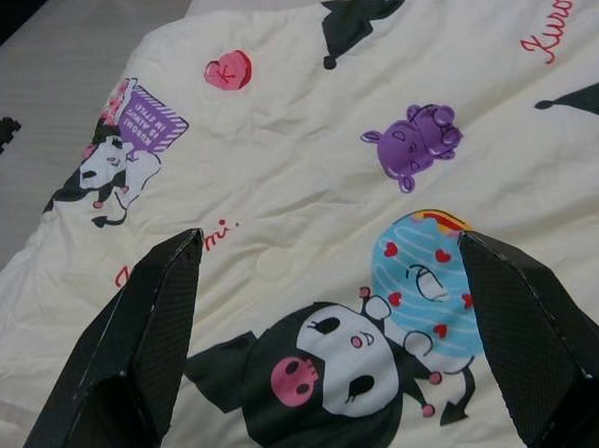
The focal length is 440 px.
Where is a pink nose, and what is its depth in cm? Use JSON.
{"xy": [293, 374], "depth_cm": 36.4}
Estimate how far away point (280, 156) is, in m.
0.519
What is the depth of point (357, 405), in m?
0.353
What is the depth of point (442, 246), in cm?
40.1
